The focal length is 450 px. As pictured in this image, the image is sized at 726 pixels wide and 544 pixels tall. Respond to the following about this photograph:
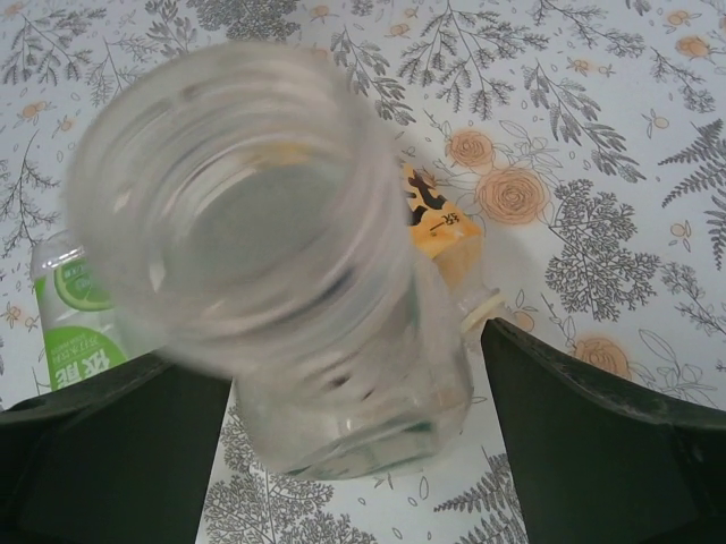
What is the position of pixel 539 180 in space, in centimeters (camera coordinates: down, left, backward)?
(-5.4, -10.5, -26.8)

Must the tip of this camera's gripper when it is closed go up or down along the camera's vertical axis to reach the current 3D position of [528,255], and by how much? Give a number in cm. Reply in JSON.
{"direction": "up", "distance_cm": 2.7}

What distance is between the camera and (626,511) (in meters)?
0.071

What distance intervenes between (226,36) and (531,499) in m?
0.379

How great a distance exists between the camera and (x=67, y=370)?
0.664ft

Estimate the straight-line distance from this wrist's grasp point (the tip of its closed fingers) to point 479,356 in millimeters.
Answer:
108

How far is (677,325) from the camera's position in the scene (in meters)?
0.226

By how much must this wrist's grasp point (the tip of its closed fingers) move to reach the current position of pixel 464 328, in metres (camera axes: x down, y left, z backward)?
(0.007, -0.046, -0.050)

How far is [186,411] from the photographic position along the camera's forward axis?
10.7cm

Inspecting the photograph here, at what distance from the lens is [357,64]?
0.324 meters

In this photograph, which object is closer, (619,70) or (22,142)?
(619,70)

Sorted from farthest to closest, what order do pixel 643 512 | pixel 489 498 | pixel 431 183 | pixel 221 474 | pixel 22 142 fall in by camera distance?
pixel 22 142, pixel 431 183, pixel 221 474, pixel 489 498, pixel 643 512

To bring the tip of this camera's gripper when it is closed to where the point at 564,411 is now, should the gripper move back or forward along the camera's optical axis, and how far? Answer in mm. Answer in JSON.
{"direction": "back", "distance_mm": 59}

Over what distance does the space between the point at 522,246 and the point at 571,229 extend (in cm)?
3.0

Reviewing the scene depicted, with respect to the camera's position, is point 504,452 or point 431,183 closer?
point 504,452

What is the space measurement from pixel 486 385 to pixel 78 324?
201 millimetres

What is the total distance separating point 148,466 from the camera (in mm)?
89

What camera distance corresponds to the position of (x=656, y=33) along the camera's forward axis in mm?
296

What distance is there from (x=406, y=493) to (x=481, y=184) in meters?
0.178

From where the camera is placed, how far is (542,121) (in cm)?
28.3

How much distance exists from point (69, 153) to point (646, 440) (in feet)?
1.285

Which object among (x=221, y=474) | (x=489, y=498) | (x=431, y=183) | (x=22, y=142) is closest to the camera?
(x=489, y=498)

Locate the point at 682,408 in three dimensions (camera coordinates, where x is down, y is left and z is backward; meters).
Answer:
(0.024, -0.055, -0.077)

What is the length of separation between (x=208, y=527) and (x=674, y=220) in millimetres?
297

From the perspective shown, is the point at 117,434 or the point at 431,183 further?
the point at 431,183

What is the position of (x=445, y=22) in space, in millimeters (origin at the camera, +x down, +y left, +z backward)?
(-184, -59, -328)

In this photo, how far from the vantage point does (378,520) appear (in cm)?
21.2
